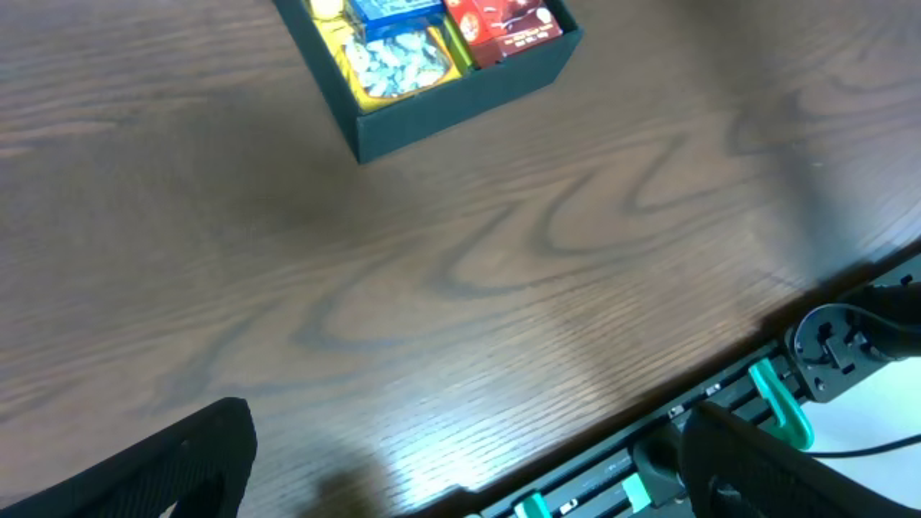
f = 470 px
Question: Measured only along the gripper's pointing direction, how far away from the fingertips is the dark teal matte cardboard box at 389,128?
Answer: 30.0 cm

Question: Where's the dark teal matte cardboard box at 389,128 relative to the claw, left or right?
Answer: Left

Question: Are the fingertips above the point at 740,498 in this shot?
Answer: Yes

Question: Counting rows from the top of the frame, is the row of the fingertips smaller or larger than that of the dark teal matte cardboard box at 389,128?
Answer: Larger

